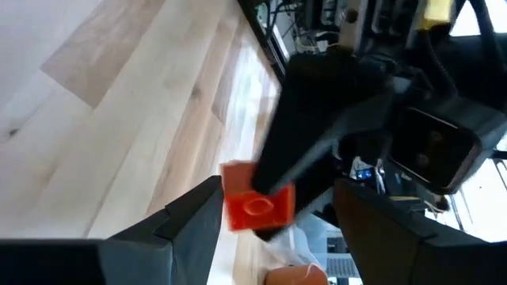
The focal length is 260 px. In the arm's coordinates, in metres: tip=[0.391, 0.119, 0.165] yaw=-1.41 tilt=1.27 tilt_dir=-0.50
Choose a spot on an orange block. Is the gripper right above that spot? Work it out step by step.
Orange block: pixel (257, 210)
Where the gripper would land: (268, 190)
Offset right in the image ≈ 0.013 m (measured in the arm's xy plane; from this camera angle, the point appears left of the landing spot)
Offset up in the image ≈ -0.004 m
Image right, in the arm's axes = (cos(yaw), sin(yaw)) = (cos(-1.41), sin(-1.41)) = (0.160, -0.987)
Image up, in the arm's axes = (-sin(yaw), cos(yaw)) = (0.987, 0.160)
Move = offset right * image right + offset up * image up = 0.013 * (0.160, -0.987) + (-0.004) * (0.987, 0.160) = (-0.002, -0.013) m
New position = tip + move = (0.391, 0.119) + (-0.002, -0.013) = (0.389, 0.106) m
Length of the move = sqrt((-0.002)^2 + (-0.013)^2) = 0.013 m
Lined up (within 0.02 m)? 0.013 < 0.02, so yes
